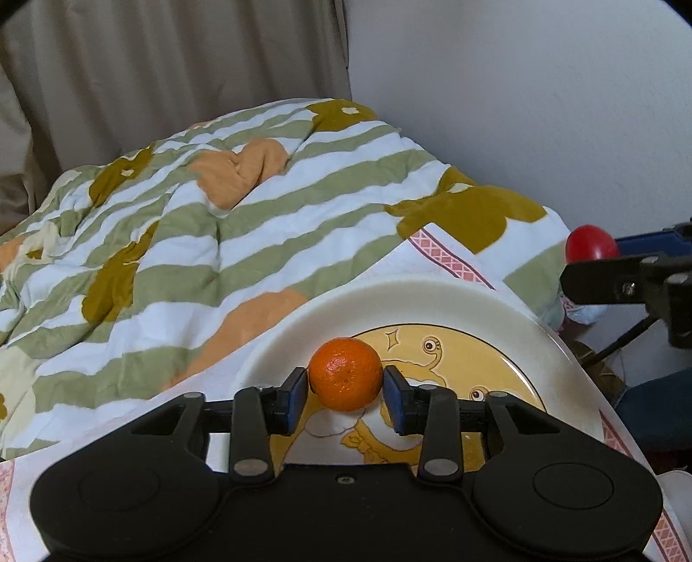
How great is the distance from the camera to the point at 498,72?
51.1cm

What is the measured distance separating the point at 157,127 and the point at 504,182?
1.117 meters

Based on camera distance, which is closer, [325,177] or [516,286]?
[516,286]

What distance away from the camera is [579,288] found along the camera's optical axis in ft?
0.362

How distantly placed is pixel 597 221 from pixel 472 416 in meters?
0.647

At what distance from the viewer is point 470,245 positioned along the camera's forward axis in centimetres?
38.3

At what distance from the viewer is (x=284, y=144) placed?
0.665m

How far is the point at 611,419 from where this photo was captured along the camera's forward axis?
0.488 feet

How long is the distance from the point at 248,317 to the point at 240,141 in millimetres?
561

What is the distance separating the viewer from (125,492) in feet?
0.145

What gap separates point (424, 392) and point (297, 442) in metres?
0.085

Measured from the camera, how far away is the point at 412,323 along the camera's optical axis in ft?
0.639

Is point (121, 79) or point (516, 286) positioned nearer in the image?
point (516, 286)

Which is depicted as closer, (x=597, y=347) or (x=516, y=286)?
(x=516, y=286)

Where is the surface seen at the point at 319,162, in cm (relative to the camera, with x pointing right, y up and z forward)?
(-5.8, 29.2, 63.4)

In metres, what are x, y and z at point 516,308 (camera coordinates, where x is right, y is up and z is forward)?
(0.100, -0.004, 0.172)

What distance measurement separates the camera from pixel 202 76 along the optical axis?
32.44 inches
